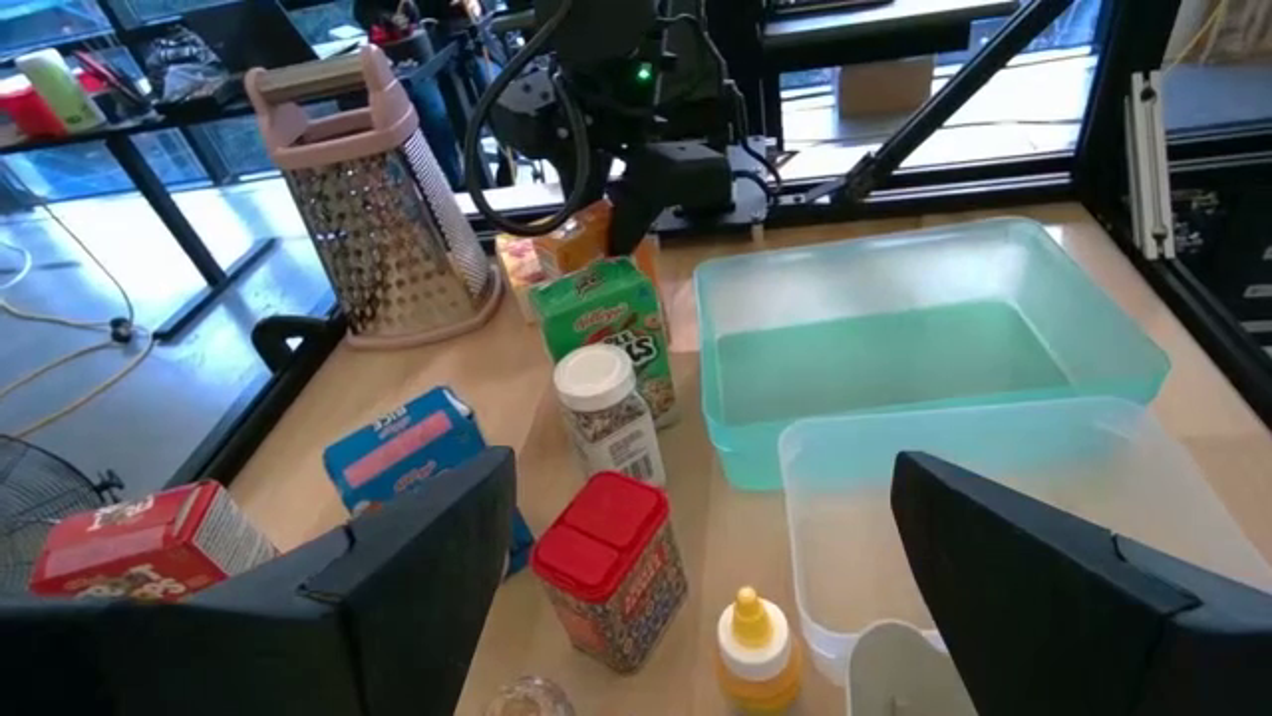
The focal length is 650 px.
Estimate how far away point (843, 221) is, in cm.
64.9
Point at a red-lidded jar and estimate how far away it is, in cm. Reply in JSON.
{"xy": [607, 565], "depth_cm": 29.7}
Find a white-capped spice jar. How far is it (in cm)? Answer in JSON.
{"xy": [607, 414], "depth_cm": 36.5}
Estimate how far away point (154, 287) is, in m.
2.919
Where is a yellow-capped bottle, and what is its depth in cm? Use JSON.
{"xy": [758, 665], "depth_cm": 23.8}
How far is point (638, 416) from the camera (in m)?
0.377
